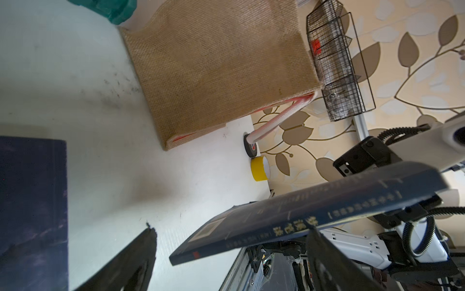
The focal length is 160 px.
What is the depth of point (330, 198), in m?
0.095
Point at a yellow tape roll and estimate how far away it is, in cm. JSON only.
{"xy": [260, 168], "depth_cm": 59.1}
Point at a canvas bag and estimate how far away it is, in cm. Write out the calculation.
Location: (221, 75)
Edges: (140, 84), (299, 27)
Span in pixels = √((299 - 140)² + (84 - 27)²) = 169 px
Real span ≈ 23.9 cm
Distance = focal length · real span / span in pixels = 160 · 23.9 / 169 = 22.6 cm
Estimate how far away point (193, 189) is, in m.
0.316
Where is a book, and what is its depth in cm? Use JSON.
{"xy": [302, 214], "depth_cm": 9.5}
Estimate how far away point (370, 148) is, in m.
0.220
